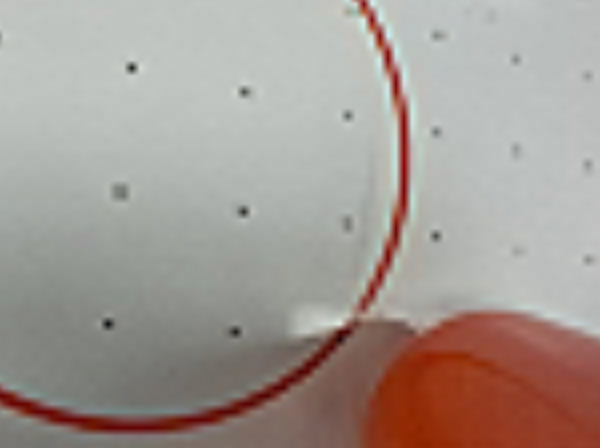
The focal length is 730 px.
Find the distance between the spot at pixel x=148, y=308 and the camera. Around 14.1 cm.
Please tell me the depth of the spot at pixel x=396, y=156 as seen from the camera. Its depth is about 17.3 cm.
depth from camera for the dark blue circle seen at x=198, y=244 This photo doesn't show any dark blue circle.
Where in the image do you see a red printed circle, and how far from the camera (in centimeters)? x=100, y=148, 14.1 cm
